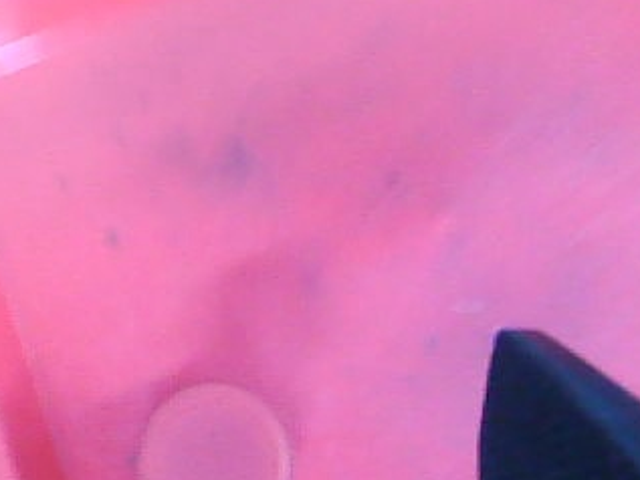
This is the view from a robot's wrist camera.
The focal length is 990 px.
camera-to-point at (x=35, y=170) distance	0.33 m.
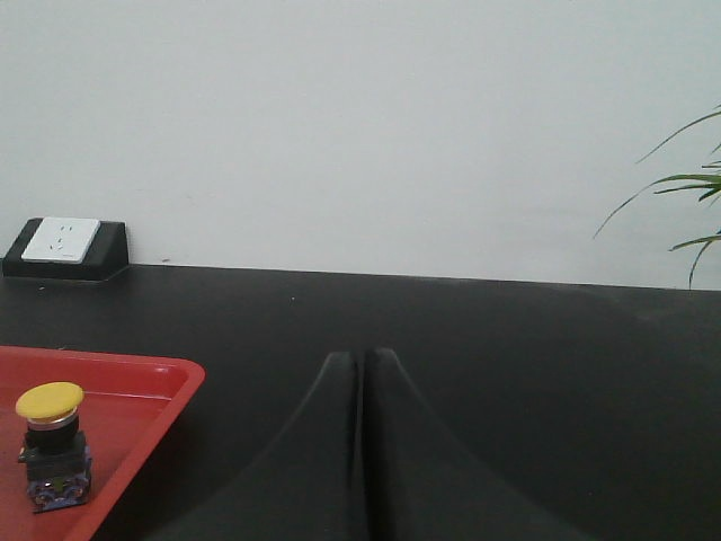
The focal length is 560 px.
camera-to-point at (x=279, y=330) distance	0.67 m.
